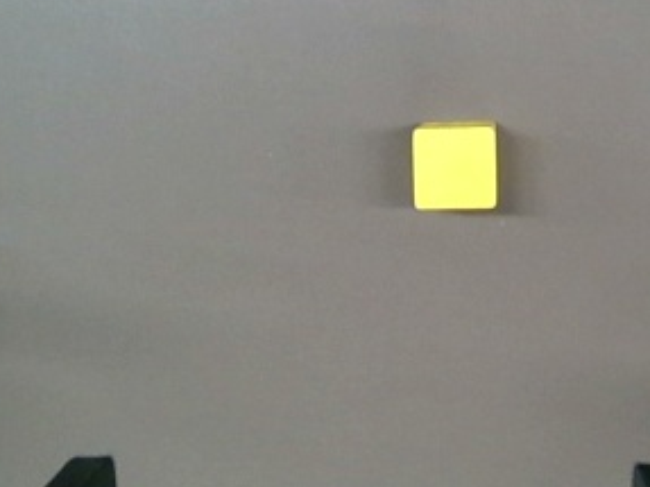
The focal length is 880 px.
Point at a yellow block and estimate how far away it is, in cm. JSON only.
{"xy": [451, 152], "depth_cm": 53.1}
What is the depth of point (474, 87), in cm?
57.4
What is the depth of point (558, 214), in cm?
58.1
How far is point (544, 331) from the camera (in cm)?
59.3
